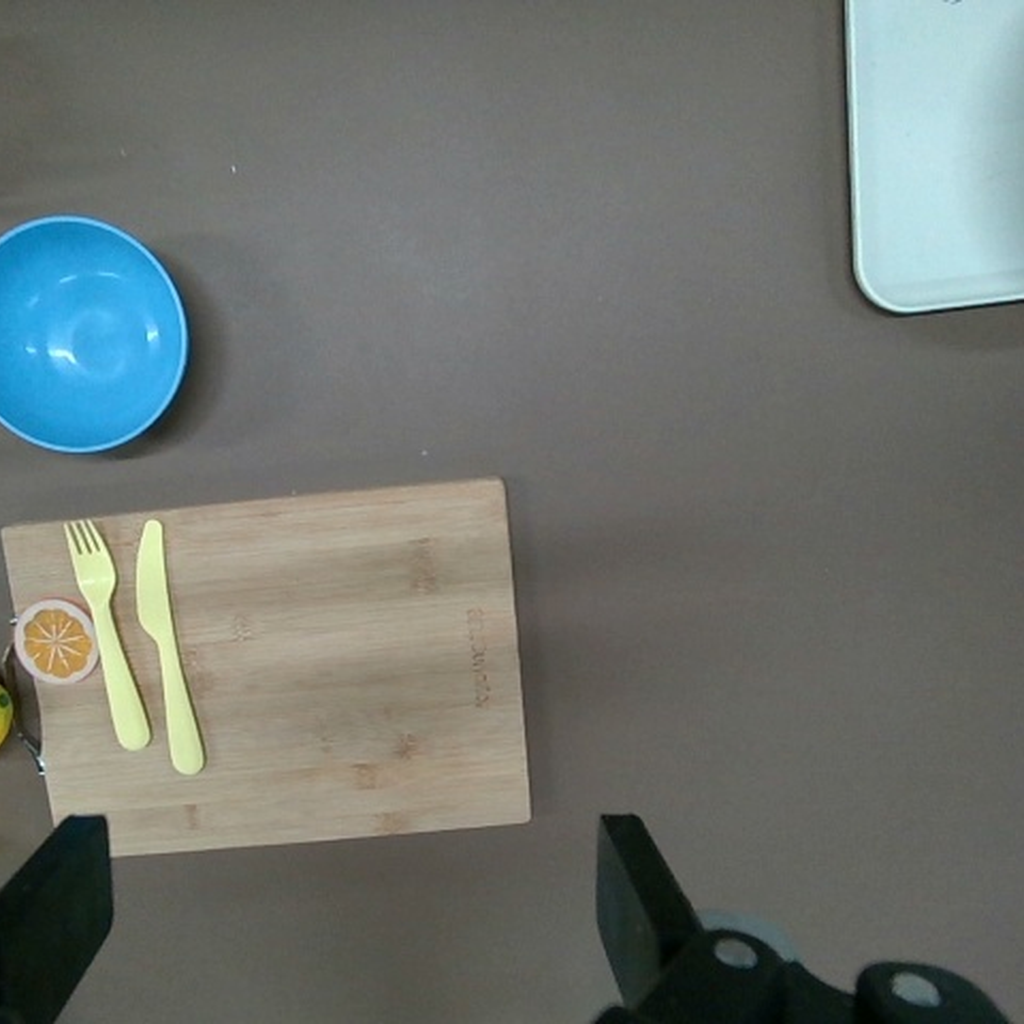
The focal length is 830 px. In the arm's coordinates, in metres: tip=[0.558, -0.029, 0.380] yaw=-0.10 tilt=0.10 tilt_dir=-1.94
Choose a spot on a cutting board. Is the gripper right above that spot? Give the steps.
Cutting board: pixel (350, 641)
Going straight down, the gripper lands at: (407, 511)
Gap right in the picture ≈ -0.039 m
Gap up in the picture ≈ -0.086 m
Picture right, in the arm's axes = (cos(yaw), sin(yaw)) = (cos(-0.10), sin(-0.10)) = (0.995, -0.100)
Picture up, in the arm's axes = (-sin(yaw), cos(yaw)) = (0.100, 0.995)
Move = gap right × picture right + gap up × picture up = -0.039 × (0.995, -0.100) + (-0.086) × (0.100, 0.995) = (-0.047, -0.082) m
Target = tip + move = (0.558, -0.029) + (-0.047, -0.082) = (0.511, -0.111) m
Length of the move = √((-0.047)² + (-0.082)²) = 0.095 m
Lined up (within 0.02 m)? 0.095 ≥ 0.02, so no
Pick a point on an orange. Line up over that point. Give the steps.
Orange: pixel (52, 634)
Going straight down, the gripper lands at: (407, 511)
Gap right in the picture ≈ -0.236 m
Gap up in the picture ≈ -0.078 m
Picture right, in the arm's axes = (cos(yaw), sin(yaw)) = (cos(-0.10), sin(-0.10)) = (0.995, -0.100)
Picture up, in the arm's axes = (-sin(yaw), cos(yaw)) = (0.100, 0.995)
Move = gap right × picture right + gap up × picture up = -0.236 × (0.995, -0.100) + (-0.078) × (0.100, 0.995) = (-0.243, -0.054) m
Target = tip + move = (0.558, -0.029) + (-0.243, -0.054) = (0.315, -0.083) m
Length of the move = √((-0.243)² + (-0.054)²) = 0.249 m
Lined up to begin with (within 0.02 m)? 0.249 ≥ 0.02, so no
